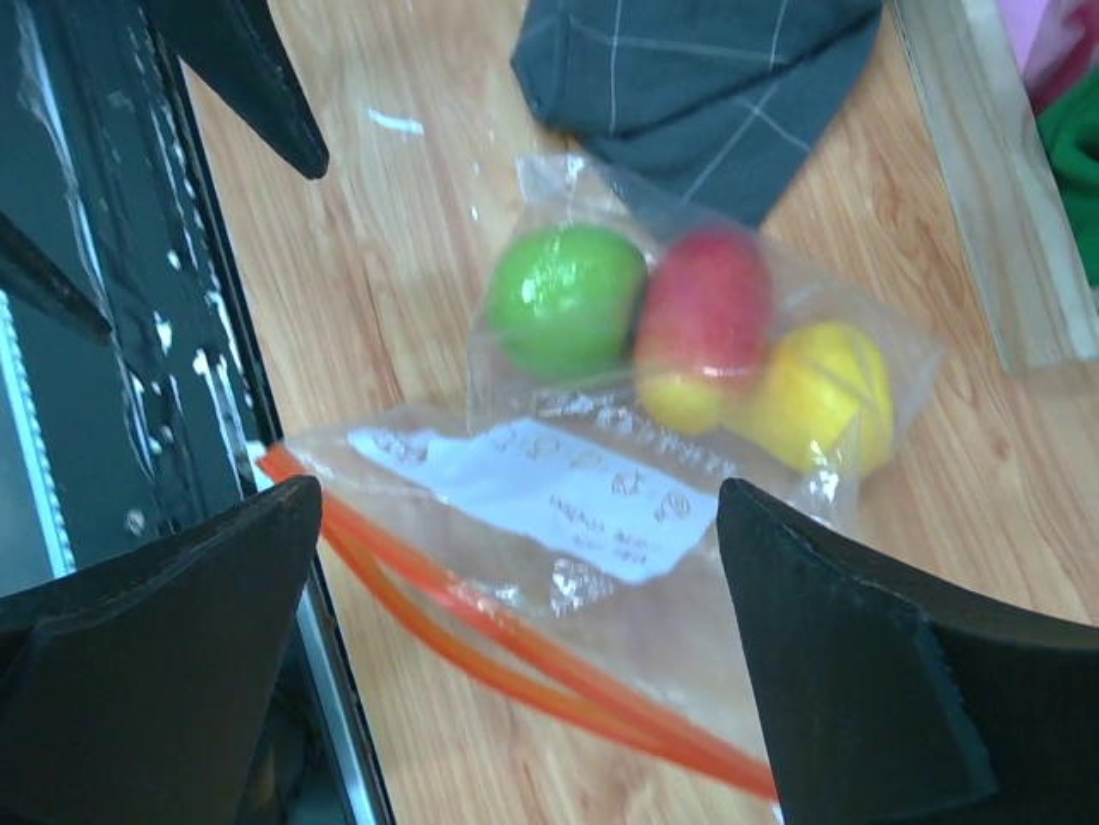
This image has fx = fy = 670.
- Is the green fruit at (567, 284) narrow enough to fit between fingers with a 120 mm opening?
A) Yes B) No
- A
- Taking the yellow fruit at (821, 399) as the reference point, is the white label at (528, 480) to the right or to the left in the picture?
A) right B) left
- B
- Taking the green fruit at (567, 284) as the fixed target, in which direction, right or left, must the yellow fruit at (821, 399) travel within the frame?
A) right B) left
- B
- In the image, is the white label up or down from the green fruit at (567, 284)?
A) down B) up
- A
